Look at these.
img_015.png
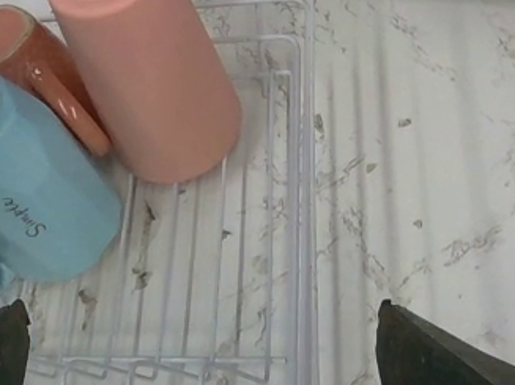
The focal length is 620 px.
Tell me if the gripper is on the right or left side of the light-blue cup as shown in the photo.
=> right
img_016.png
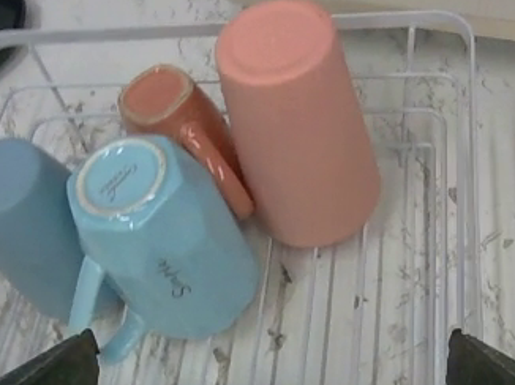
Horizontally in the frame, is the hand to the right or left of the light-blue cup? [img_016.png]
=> right
